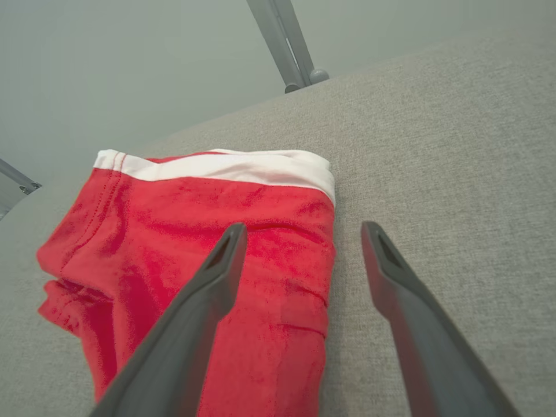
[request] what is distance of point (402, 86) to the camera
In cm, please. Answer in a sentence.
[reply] The distance from the camera to point (402, 86) is 22.2 cm.
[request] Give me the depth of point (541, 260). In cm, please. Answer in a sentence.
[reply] From the lens, point (541, 260) is about 11.8 cm away.
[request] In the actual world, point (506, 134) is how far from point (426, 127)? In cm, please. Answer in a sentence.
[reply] Taking depth into account, point (506, 134) and point (426, 127) are 4.6 cm apart.
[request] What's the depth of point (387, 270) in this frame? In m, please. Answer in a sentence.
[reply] In this image, the depth of point (387, 270) is roughly 0.083 m.
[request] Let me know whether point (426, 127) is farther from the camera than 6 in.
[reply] Yes.
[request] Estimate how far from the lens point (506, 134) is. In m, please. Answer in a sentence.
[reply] Seen from the camera, point (506, 134) lies at a depth of 0.161 m.
